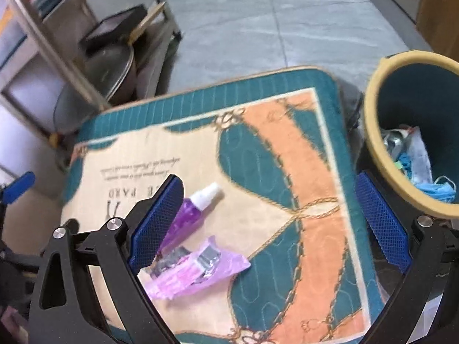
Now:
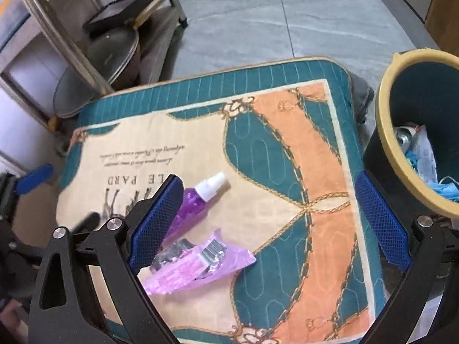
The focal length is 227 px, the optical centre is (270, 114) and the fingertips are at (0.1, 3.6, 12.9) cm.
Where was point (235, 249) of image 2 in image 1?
[229, 255]
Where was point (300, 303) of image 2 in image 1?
[295, 306]
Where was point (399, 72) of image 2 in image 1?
[387, 75]
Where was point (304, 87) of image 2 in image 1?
[293, 97]
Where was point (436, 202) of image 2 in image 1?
[426, 203]
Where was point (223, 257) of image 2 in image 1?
[218, 262]
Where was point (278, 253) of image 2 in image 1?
[272, 257]
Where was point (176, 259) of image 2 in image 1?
[175, 266]
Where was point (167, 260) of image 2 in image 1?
[166, 267]
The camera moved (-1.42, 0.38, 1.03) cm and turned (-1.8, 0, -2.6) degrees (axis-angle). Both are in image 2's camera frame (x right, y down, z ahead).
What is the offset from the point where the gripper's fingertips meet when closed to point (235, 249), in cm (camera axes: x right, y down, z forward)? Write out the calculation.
Same point in image 1: (229, 255)
Lens distortion: too large to triangulate
Estimated depth ≈ 19.1 cm
Right of the camera ≈ -3.4 cm
Down from the camera ≈ 13.3 cm
From the fingertips = (right, down, depth) − fingertips = (-3.4, 13.3, 19.1) − (0.1, 3.6, 12.9) = (-3.5, 9.7, 6.2) cm
Would the fingertips close on that exact spot? no
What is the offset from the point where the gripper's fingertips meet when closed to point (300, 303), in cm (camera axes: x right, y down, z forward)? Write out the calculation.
Same point in image 1: (295, 306)
Lens distortion: too large to triangulate
Estimated depth ≈ 16.8 cm
Right of the camera ≈ 3.1 cm
Down from the camera ≈ 19.3 cm
From the fingertips = (right, down, depth) − fingertips = (3.1, 19.3, 16.8) − (0.1, 3.6, 12.9) = (3.0, 15.7, 3.9) cm
Would the fingertips close on that exact spot? no
